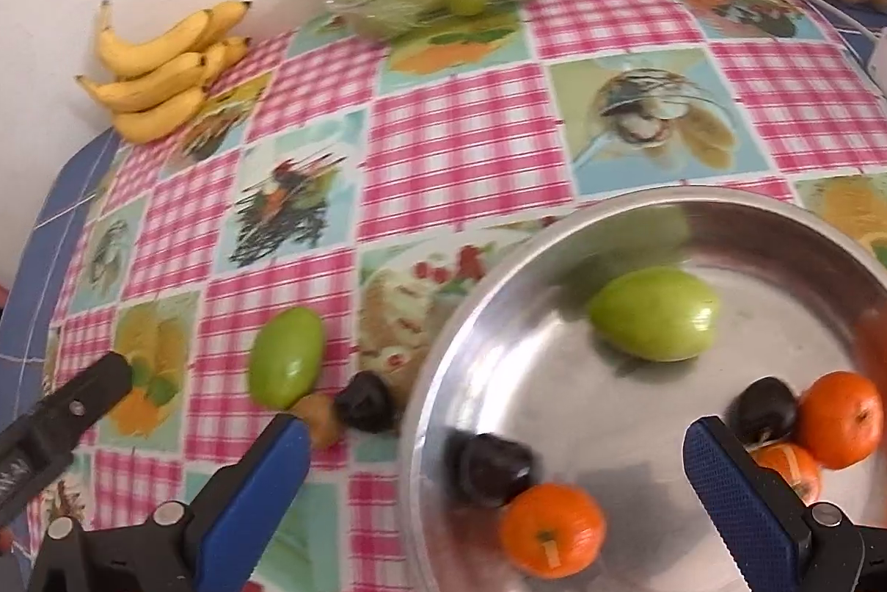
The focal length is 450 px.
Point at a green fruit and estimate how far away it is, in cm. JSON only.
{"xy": [654, 311], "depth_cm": 16.7}
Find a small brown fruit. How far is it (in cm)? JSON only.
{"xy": [322, 419], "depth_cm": 18.9}
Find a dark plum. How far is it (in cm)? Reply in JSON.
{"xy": [768, 407], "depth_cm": 14.7}
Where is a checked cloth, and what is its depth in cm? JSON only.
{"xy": [464, 150], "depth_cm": 26.7}
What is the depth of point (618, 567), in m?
0.153
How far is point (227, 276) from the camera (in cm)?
26.8
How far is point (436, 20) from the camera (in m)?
0.335
